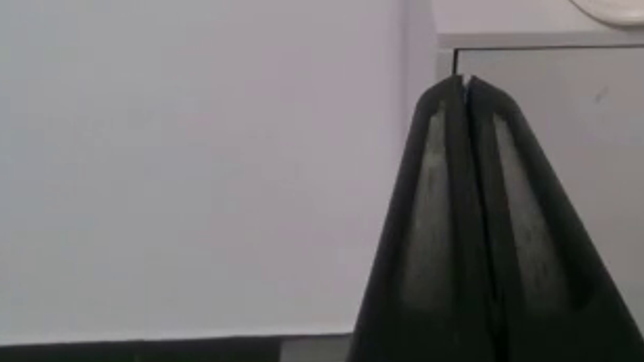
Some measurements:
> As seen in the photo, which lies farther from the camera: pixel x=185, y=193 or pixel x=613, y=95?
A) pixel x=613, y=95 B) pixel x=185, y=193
B)
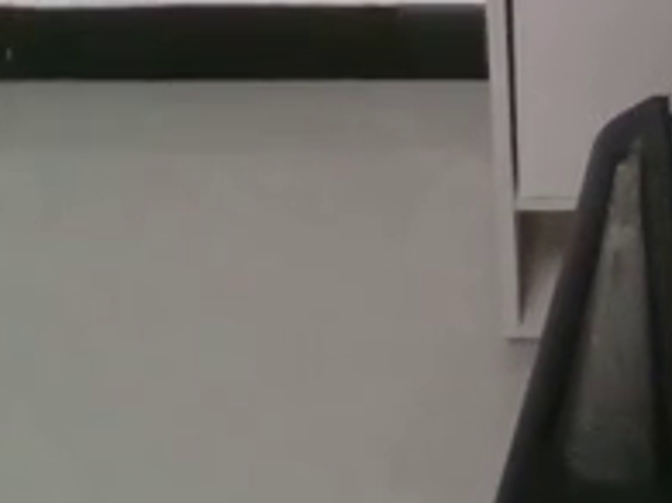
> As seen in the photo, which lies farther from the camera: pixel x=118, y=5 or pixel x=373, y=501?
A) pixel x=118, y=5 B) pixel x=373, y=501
A)
